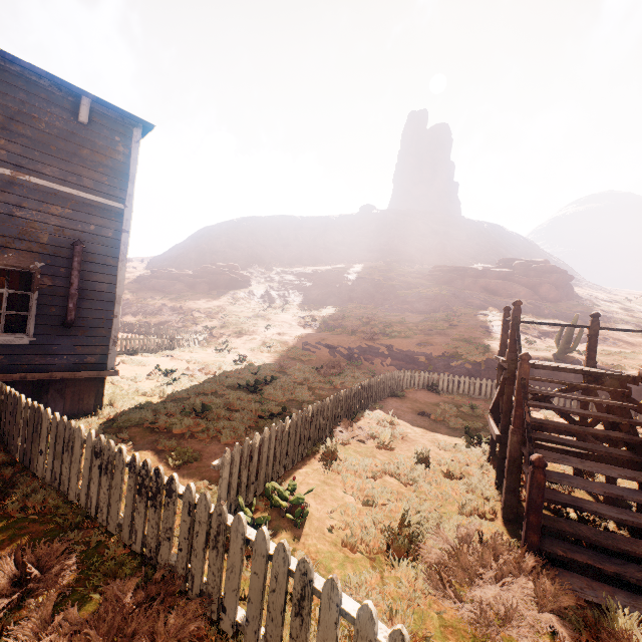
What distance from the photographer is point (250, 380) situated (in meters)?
13.1

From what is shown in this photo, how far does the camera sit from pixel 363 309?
39.3m

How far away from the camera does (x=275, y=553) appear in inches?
99.7

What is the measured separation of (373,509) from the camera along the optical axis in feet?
15.7

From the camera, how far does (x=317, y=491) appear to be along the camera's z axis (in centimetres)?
530

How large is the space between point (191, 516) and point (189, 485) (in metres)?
0.29

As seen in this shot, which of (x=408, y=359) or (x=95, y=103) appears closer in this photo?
(x=95, y=103)

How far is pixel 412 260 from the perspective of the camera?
59906mm

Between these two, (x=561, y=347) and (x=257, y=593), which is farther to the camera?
(x=561, y=347)

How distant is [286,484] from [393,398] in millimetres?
8675

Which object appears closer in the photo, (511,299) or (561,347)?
(561,347)

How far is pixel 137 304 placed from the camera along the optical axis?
37844 millimetres

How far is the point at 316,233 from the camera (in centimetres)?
6869

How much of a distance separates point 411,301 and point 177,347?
27.3m

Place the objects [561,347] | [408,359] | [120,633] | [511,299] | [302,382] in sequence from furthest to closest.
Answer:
[511,299] > [408,359] > [561,347] > [302,382] > [120,633]

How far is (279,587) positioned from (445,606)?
167 cm

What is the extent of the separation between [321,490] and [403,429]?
13.0 ft

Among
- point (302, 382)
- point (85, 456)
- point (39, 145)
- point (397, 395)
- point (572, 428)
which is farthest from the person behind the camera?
point (302, 382)

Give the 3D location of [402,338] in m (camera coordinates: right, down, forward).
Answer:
(6.47, 1.39, 25.39)

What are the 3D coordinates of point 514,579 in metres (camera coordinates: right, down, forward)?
(1.98, 2.65, 3.30)

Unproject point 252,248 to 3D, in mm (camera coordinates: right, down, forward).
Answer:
(-13560, -14351, 63344)

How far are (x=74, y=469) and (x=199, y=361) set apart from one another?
44.5ft

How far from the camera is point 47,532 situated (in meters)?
3.86
